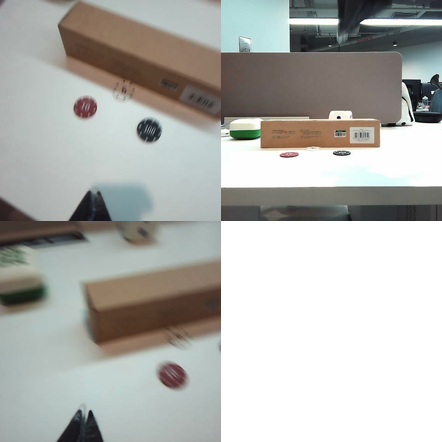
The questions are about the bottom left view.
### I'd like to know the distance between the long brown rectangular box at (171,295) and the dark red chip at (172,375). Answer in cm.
11.1

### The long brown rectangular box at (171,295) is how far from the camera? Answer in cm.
29.9

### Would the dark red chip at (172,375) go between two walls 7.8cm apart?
Yes

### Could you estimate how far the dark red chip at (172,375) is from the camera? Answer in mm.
293

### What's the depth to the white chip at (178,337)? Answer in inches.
13.3

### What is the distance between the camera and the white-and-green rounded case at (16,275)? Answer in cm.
34.7

